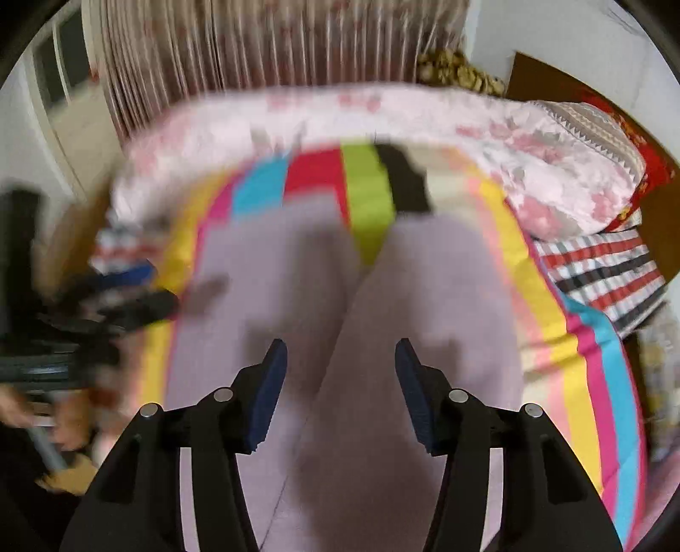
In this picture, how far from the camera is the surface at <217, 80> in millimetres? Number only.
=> 1127
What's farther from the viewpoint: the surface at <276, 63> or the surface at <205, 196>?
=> surface at <276, 63>
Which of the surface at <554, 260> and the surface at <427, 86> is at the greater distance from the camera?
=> surface at <427, 86>
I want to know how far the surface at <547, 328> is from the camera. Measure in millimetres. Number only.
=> 195
